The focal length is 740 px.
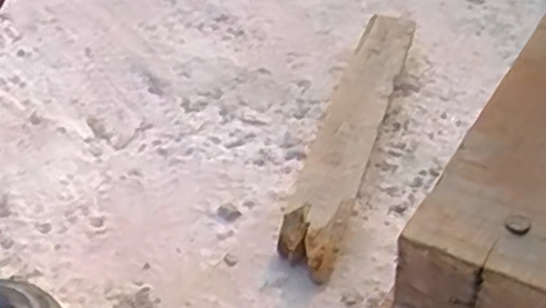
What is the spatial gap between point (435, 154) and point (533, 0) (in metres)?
0.388

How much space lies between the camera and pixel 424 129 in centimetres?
78.2

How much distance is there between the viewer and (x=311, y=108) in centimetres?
80.5

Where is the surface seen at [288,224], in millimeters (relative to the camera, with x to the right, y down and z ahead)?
(13, 58, 616)

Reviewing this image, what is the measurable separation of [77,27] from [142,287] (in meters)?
0.469

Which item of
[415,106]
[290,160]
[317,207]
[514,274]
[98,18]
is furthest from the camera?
[98,18]

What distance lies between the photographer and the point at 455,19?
1031 mm

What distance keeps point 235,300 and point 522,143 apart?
1.208ft

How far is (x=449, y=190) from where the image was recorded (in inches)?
10.01

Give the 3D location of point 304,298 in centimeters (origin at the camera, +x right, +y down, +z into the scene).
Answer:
(2.5, 11.6, 59.3)

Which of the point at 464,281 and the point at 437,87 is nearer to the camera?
the point at 464,281

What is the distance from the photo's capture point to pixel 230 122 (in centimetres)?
78.8

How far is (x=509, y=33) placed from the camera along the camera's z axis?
0.945 meters

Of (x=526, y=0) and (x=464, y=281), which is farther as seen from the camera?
(x=526, y=0)

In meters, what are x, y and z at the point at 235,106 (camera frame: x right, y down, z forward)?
(-0.041, -0.052, 0.810)

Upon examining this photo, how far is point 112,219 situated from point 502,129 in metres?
0.462

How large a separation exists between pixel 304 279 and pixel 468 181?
365 millimetres

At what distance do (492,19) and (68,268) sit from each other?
64.7 cm

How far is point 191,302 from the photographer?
59.0 centimetres

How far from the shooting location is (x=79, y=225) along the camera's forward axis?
660 mm

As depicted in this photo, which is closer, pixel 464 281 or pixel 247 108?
pixel 464 281

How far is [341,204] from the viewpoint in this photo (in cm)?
62.5

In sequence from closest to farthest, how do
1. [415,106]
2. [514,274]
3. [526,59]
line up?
[514,274] → [526,59] → [415,106]
